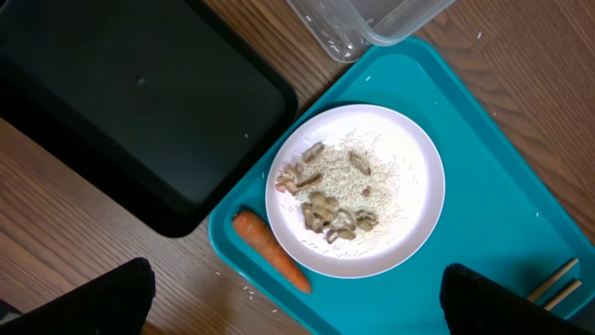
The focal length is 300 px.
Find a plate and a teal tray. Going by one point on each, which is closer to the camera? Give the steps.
Plate: at (370, 126), depth: about 30.9 cm
Teal tray: at (507, 233), depth: about 35.4 cm
Comparison: 30.9 < 35.4
Closer to the camera: plate
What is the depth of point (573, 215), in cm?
35.7
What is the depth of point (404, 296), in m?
0.364
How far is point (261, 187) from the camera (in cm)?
32.1
